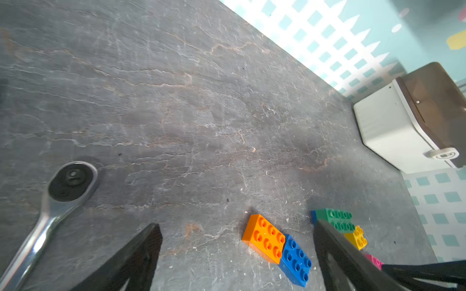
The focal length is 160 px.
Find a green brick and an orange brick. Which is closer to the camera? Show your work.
Green brick: pixel (342, 222), depth ≈ 25.2 cm
Orange brick: pixel (262, 238), depth ≈ 19.1 cm
Comparison: 19.1 < 25.2
Closer: orange brick
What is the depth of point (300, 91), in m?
0.430
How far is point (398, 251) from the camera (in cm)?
39.5
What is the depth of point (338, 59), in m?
0.544
